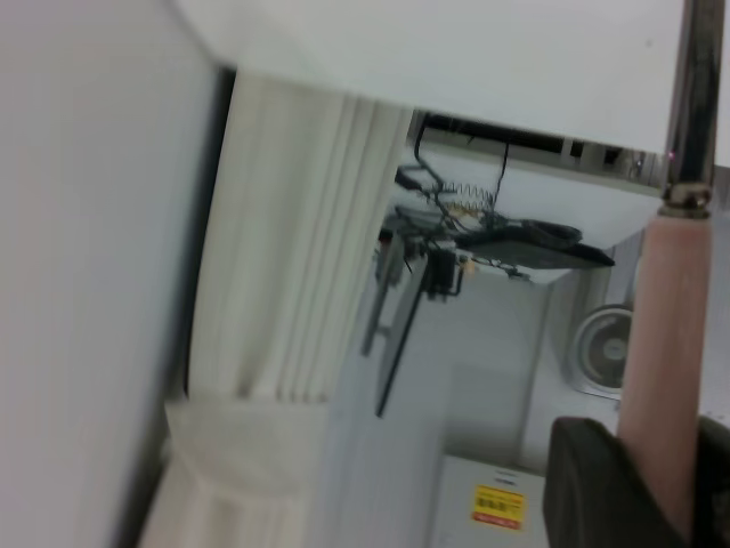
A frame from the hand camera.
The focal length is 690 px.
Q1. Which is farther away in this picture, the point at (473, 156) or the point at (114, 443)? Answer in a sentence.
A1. The more distant is the point at (473, 156).

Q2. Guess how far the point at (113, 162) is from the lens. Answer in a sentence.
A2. It's roughly 0.528 m from the lens.

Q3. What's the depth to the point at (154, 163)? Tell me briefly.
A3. 0.592 m or so.

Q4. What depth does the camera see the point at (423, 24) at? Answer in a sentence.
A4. The point at (423, 24) sits about 0.487 m away.

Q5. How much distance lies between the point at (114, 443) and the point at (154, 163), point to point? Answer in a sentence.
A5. They're about 0.262 m apart.

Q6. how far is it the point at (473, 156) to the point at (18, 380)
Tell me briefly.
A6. Best guess: 0.732 m.

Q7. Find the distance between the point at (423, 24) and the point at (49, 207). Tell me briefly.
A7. Best guess: 0.283 m.

